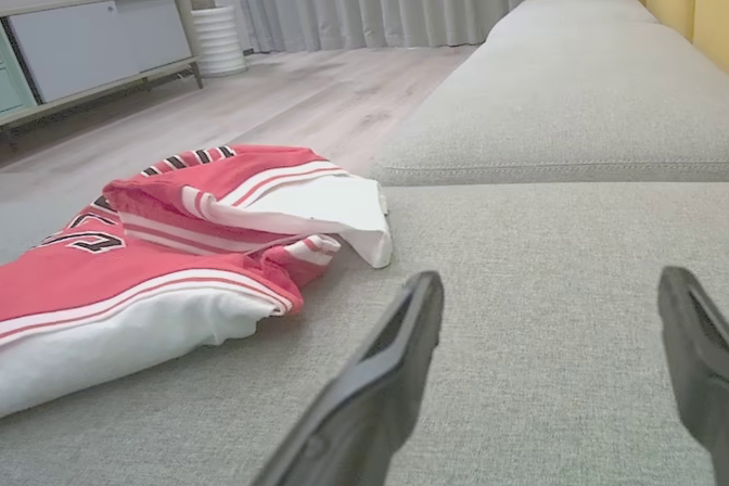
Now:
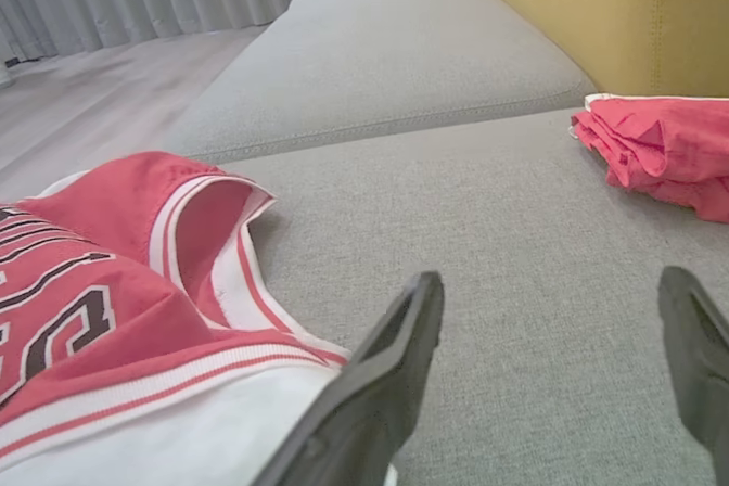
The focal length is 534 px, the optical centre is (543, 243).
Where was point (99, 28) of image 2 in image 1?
[321, 33]
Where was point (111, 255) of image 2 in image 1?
moved
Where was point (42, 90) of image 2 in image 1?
[268, 79]
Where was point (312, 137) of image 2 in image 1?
[515, 168]
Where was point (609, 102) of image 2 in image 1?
out of view
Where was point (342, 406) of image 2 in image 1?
on the gripper
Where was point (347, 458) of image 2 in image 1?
on the gripper
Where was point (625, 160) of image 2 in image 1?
out of view
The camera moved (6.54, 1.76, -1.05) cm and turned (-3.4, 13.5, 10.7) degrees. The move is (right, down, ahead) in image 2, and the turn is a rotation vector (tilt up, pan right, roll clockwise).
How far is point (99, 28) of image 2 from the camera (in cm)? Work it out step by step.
Match in image 1: (321, 33)
Lens distortion: too large to triangulate
Depth by eye ≈ 315.0 cm
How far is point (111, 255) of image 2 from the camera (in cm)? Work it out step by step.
Match in image 1: it moved, so can't triangulate
Depth by eye ≈ 22.1 cm
